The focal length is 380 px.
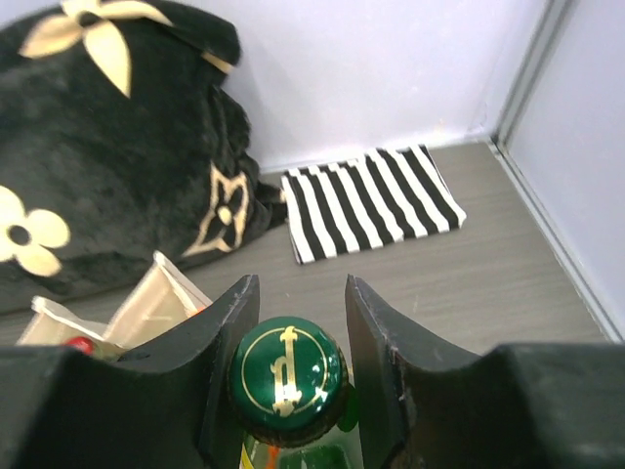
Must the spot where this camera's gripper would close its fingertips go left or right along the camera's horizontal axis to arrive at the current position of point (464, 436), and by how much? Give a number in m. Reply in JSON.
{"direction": "right", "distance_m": 0.021}

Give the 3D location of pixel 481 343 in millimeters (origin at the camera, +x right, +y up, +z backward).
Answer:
(240, -143, -524)

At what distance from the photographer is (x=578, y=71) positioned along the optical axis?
543 millimetres

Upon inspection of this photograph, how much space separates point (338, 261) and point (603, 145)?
40.4 cm

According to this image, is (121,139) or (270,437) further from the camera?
(121,139)

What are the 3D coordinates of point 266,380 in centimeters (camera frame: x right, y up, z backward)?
(-1.0, -3.5, -9.6)

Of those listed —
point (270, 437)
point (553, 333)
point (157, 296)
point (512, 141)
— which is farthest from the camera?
point (512, 141)

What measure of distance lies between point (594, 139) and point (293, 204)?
0.455m

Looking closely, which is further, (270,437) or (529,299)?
(529,299)

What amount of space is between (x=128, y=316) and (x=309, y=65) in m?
0.460

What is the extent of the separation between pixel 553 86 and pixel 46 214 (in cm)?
73.4

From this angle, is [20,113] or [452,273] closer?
[20,113]

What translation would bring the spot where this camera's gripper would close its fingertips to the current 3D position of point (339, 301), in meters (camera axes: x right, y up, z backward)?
(0.050, -0.075, -0.425)

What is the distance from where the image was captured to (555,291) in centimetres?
55.8

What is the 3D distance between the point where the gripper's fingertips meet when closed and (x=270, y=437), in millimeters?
64

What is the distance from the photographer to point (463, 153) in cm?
73.2

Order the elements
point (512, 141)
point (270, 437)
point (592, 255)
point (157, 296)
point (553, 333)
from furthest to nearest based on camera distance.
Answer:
1. point (512, 141)
2. point (592, 255)
3. point (553, 333)
4. point (157, 296)
5. point (270, 437)

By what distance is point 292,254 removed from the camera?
628 millimetres

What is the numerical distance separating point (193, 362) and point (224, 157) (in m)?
0.504

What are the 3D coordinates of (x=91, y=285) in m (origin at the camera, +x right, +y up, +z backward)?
(-0.296, -0.064, -0.521)

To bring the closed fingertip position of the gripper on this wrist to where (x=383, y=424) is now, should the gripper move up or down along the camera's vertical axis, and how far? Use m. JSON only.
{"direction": "down", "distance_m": 0.020}

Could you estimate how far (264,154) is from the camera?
28.82 inches

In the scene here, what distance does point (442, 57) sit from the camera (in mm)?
617

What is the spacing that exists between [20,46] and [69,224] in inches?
7.89

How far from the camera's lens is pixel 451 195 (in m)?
0.674

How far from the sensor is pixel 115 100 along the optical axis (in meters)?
0.421

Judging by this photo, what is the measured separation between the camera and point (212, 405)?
7.7 centimetres
